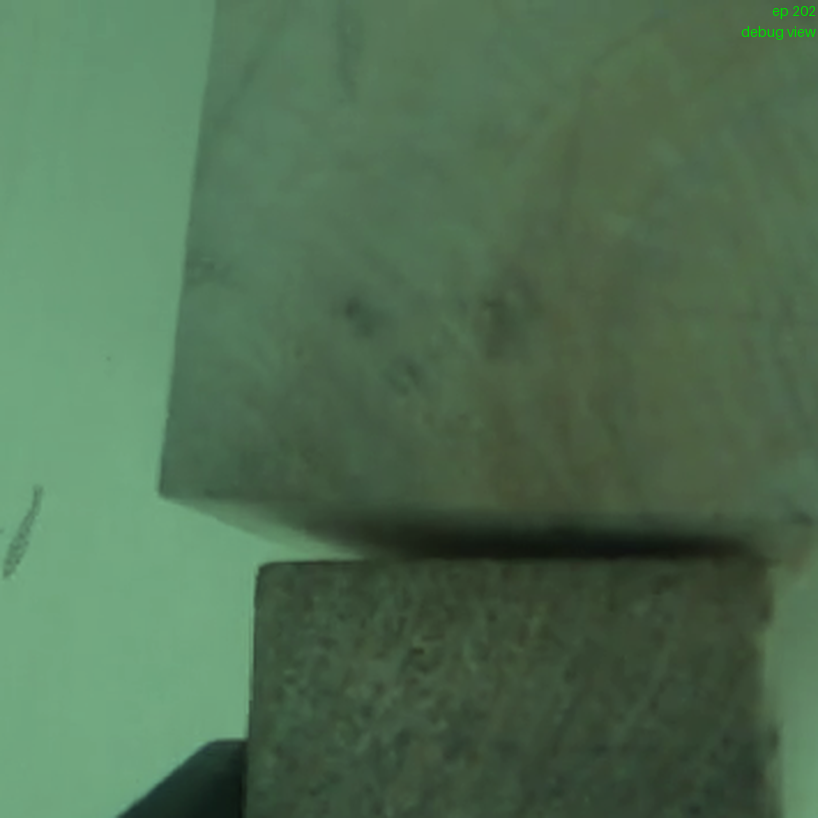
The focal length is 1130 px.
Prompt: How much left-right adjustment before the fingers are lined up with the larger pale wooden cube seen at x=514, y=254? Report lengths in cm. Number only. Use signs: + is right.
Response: -0.2

